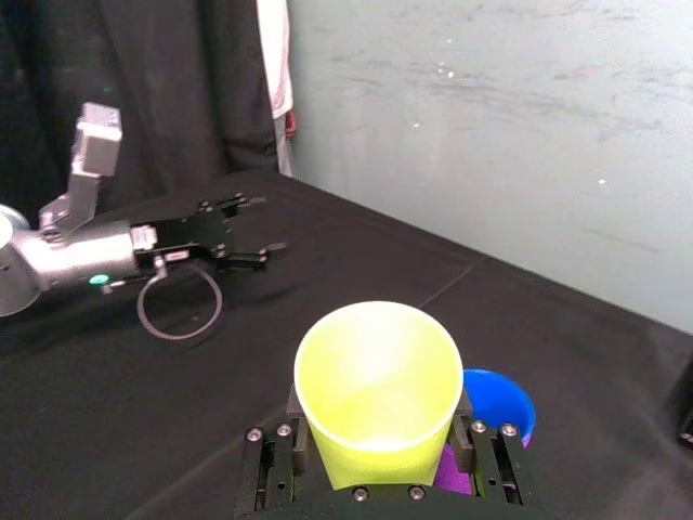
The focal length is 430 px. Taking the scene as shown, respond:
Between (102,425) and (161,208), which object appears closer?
(102,425)

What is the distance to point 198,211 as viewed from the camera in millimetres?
466

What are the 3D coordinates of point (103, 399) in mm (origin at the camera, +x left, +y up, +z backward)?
(237, -127, -405)

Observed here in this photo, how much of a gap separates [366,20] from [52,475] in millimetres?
963

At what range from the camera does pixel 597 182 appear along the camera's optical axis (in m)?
0.69

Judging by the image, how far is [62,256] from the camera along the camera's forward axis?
0.39m

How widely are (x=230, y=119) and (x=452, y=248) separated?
594mm

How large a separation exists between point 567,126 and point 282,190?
0.52 meters

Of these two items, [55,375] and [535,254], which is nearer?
[55,375]

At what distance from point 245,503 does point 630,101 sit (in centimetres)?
72.8

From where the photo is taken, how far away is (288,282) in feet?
1.84

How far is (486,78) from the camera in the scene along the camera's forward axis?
30.37 inches

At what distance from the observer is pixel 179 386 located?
0.41 metres

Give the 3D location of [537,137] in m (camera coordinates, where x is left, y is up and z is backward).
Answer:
(-0.326, 0.227, -0.741)

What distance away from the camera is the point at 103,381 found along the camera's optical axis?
0.42 meters

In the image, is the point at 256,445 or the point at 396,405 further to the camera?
the point at 396,405

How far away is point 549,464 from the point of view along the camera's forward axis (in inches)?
12.98

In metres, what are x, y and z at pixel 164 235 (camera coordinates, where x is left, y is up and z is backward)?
(0.191, 0.032, -0.434)

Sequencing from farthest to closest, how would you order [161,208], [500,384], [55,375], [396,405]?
[161,208], [55,375], [500,384], [396,405]

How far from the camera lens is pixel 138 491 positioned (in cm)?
32.6

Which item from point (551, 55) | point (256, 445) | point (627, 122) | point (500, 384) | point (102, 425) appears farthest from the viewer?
point (551, 55)

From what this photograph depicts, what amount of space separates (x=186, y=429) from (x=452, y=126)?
742 millimetres

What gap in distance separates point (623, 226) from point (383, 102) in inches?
22.22
